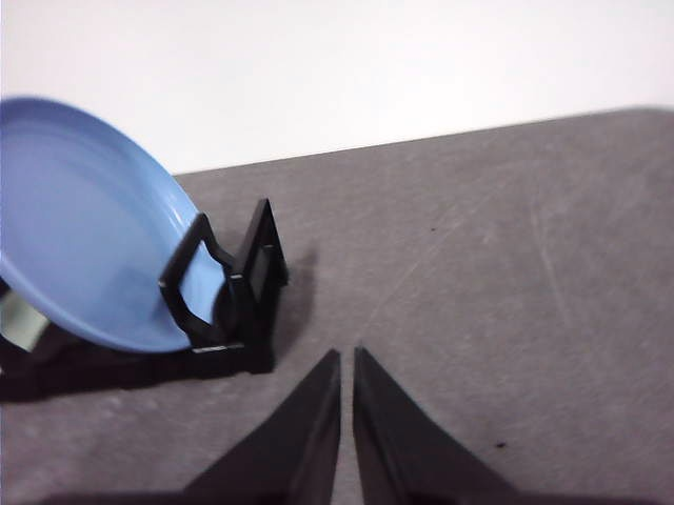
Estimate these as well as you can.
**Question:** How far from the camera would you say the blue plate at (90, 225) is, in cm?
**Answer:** 33.5 cm

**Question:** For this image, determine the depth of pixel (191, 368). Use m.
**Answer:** 0.327 m

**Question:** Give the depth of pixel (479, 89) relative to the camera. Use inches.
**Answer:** 26.2 in

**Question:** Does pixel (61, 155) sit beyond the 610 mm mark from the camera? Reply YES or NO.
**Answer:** NO

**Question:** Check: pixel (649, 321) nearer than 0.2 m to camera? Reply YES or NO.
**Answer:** NO

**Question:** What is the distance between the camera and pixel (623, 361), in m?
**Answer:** 0.280 m

